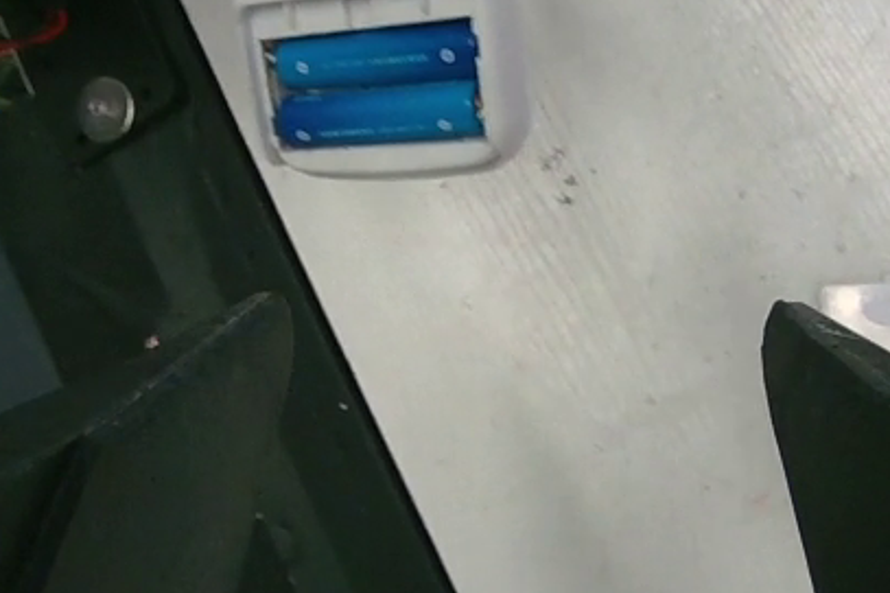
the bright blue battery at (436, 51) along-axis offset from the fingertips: 0.033 m
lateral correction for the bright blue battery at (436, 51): left: 0.015 m
